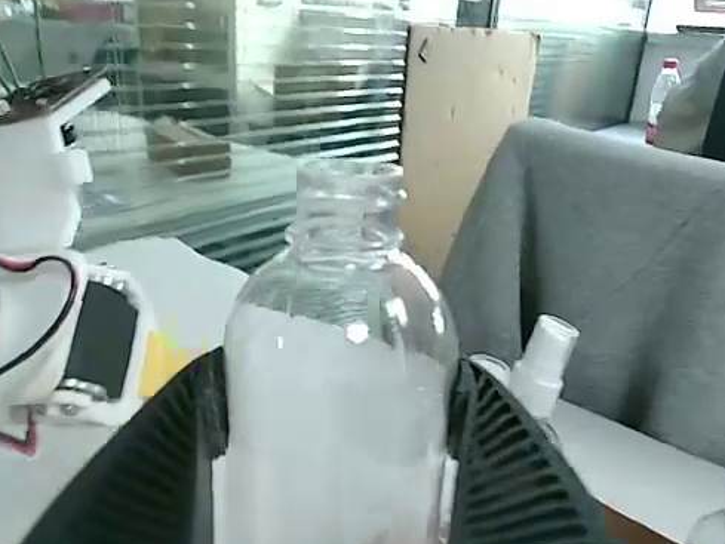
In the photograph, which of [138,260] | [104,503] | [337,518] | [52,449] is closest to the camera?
[104,503]

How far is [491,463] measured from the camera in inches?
3.95

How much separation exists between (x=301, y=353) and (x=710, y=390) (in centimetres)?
46.6

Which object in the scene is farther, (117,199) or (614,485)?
(117,199)

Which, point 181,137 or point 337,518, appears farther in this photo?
point 181,137

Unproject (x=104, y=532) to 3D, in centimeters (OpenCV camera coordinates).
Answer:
(-3.3, 3.3, 8.4)

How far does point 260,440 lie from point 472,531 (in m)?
0.046

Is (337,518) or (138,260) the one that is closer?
(337,518)

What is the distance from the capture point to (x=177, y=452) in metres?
0.100

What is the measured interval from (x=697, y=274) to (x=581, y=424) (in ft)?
0.480

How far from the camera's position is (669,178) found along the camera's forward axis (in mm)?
474

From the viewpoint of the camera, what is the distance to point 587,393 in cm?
55.0

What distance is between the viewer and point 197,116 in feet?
3.331

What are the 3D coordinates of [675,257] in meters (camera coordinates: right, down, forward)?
(0.219, -0.010, 0.473)

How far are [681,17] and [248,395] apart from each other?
2.663 metres

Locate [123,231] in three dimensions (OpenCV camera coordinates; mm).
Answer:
(-341, -57, 952)

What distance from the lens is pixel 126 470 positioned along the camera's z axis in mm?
95

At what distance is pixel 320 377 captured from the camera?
4.52 inches

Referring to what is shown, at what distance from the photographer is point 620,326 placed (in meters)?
0.513

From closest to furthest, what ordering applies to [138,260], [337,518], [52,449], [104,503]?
[104,503], [337,518], [52,449], [138,260]

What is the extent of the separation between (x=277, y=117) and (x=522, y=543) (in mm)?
1118

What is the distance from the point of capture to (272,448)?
0.120 metres

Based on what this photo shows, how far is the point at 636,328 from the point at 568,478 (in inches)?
17.56
